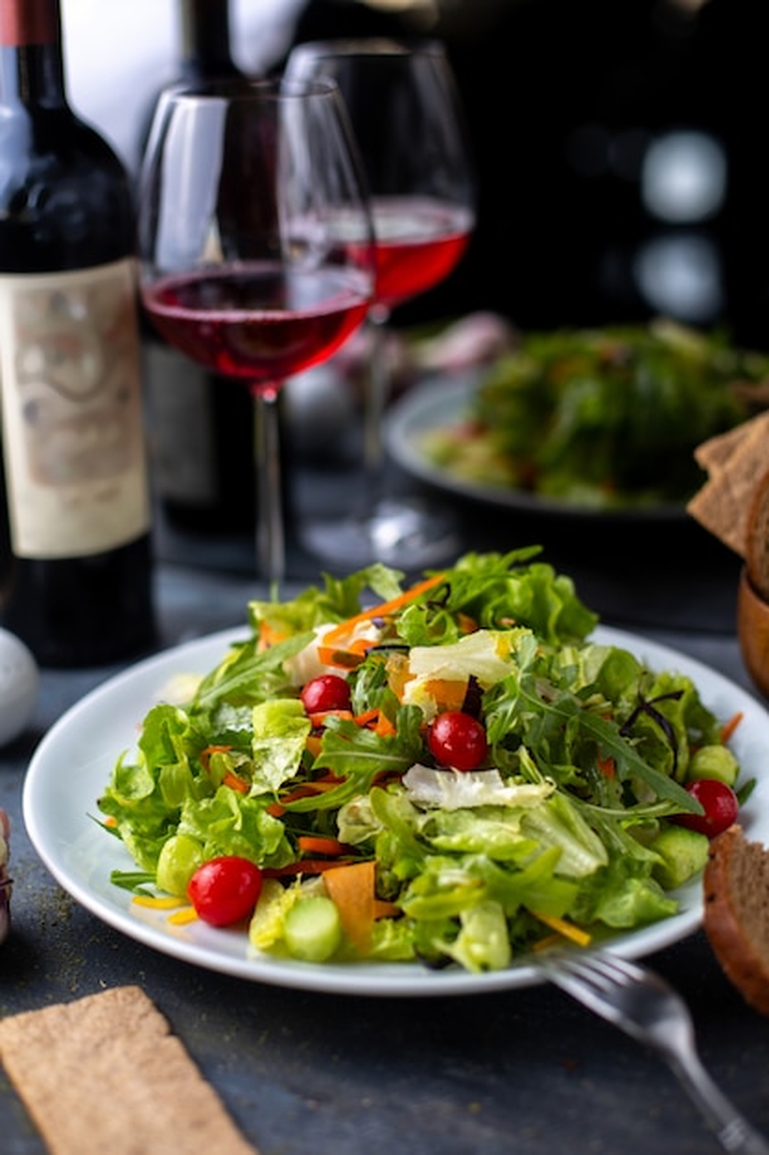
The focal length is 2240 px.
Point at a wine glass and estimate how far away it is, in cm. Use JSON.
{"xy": [404, 253], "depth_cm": 100.0}
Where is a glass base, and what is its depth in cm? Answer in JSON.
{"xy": [386, 537], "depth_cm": 106.2}
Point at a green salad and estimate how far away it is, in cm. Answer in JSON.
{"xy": [419, 773], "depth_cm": 73.8}
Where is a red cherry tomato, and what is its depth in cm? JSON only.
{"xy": [225, 890], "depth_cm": 72.1}
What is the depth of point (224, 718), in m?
0.789
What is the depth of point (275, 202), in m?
0.898
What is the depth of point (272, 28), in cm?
150.5
